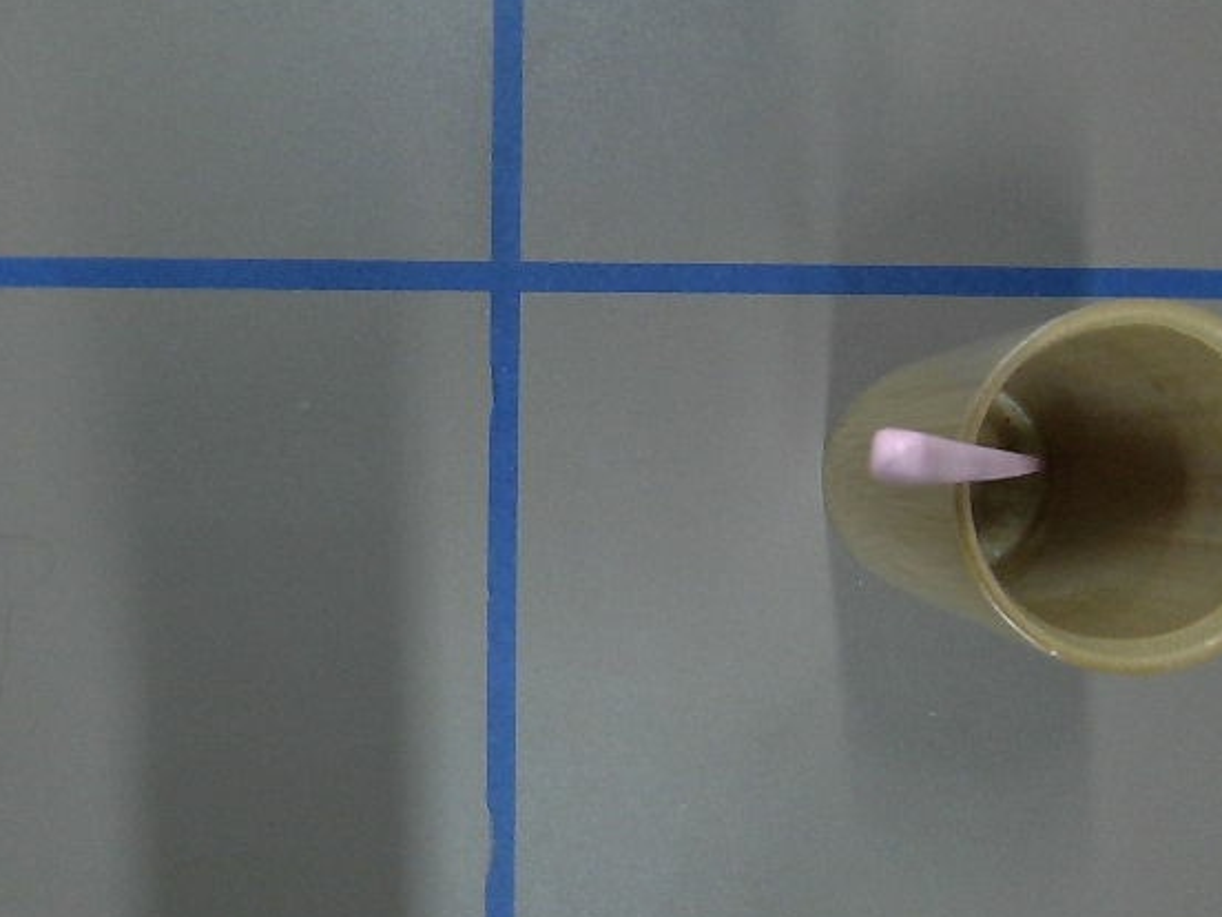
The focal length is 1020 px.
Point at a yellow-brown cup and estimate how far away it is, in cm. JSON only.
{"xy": [1103, 488], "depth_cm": 30.8}
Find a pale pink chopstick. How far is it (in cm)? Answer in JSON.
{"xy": [955, 459], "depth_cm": 22.7}
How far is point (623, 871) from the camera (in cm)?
35.2
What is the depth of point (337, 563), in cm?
34.6
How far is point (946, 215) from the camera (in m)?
0.347
